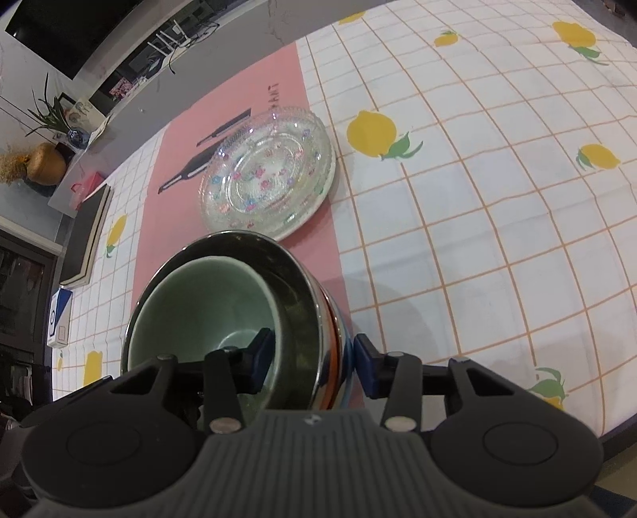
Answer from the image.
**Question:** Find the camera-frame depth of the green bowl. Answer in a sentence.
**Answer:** I'd estimate 14.8 cm.

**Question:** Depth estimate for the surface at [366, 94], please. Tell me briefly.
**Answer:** Looks like 28.5 cm.

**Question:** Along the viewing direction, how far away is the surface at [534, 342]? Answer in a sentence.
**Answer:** The camera is 15.3 cm from the surface at [534, 342].

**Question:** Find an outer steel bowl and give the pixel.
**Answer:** [295, 279]

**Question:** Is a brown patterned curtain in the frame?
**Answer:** No.

